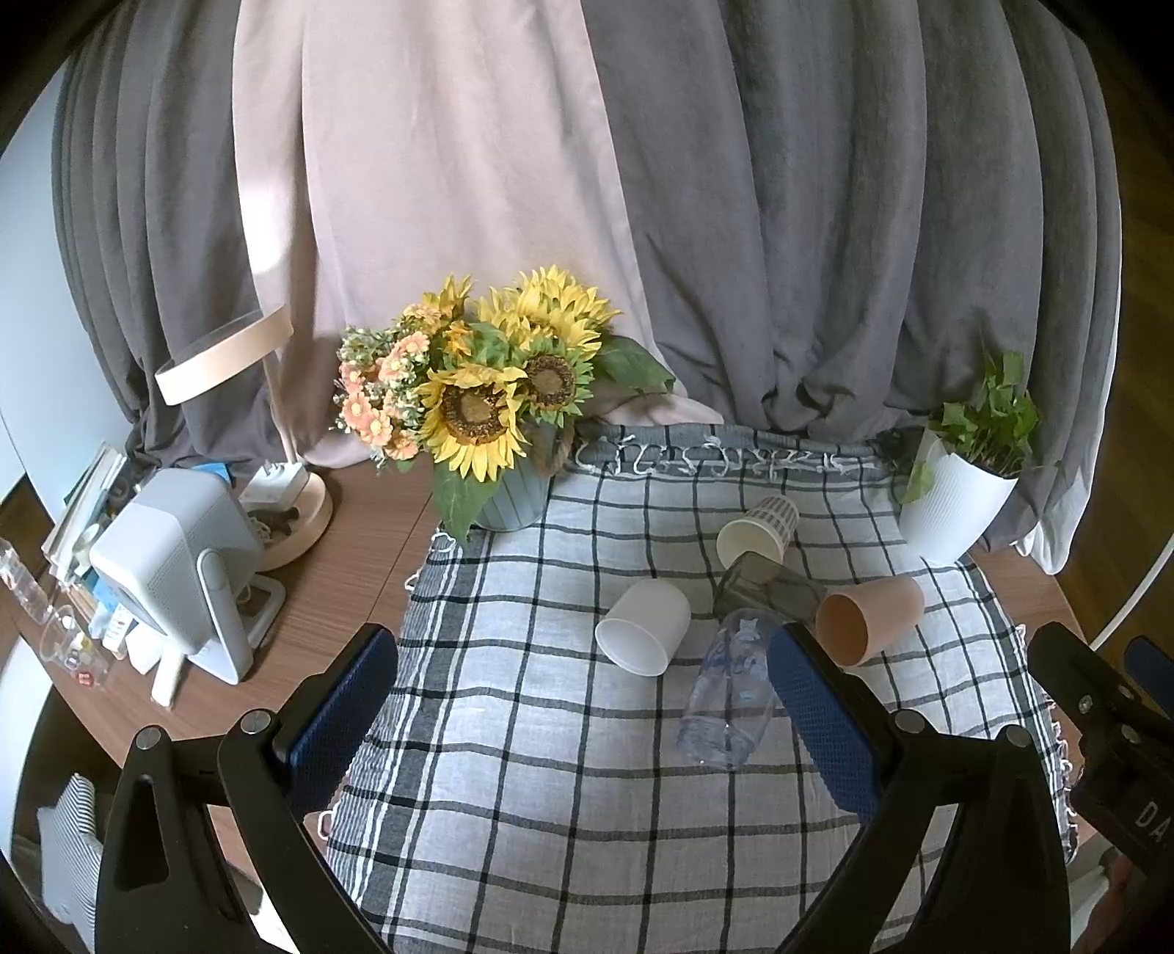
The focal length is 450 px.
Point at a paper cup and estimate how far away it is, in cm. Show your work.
Position in the image: (642, 630)
Edge pixels: (613, 607), (679, 644)
Size in the image = √((679 - 613)² + (644 - 607)²) = 76 px
Physical size ≈ 6.3 cm
Depth = focal length · physical size / size in the image = 450 · 6.3 / 76 = 37.3 cm
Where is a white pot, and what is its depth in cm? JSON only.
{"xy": [939, 525], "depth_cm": 41.2}
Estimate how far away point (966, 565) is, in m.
0.426
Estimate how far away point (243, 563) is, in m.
0.359
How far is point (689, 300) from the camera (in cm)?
51.2
